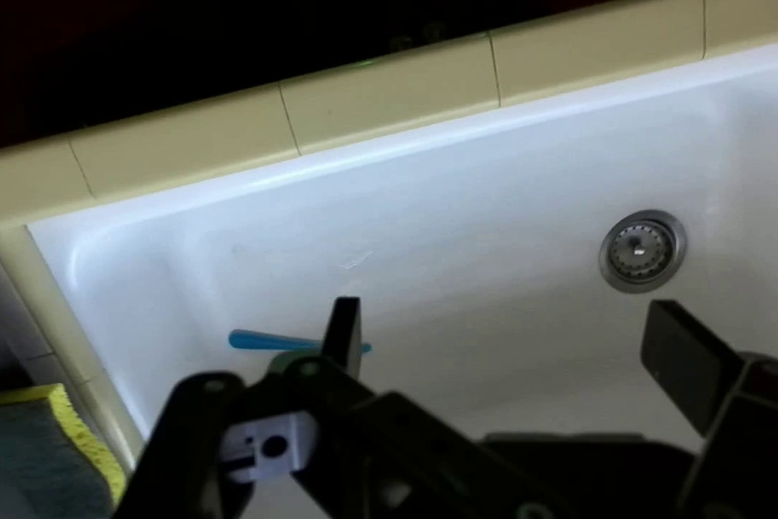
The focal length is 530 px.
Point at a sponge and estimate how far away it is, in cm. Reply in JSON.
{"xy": [61, 466], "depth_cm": 39.9}
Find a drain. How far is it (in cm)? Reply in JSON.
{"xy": [644, 244], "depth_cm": 65.9}
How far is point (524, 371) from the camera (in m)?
0.708
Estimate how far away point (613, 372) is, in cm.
72.4
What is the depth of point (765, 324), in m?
0.689
